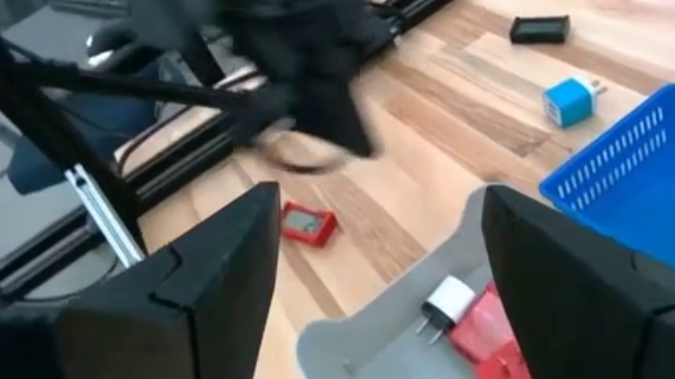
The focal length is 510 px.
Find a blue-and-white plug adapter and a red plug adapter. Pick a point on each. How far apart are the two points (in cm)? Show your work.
Blue-and-white plug adapter: pixel (572, 97), depth ≈ 49.0 cm
Red plug adapter: pixel (480, 335), depth ≈ 36.9 cm
Offset across the image ≈ 21.5 cm
Depth offset = 49.0 - 36.9 = 12.1 cm
Straight-line distance = sqrt(offset across the image^2 + depth offset^2) = sqrt(21.5^2 + 12.1^2) = 24.7 cm
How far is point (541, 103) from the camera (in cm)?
53.9
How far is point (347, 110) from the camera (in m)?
0.408
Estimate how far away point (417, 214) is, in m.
0.494
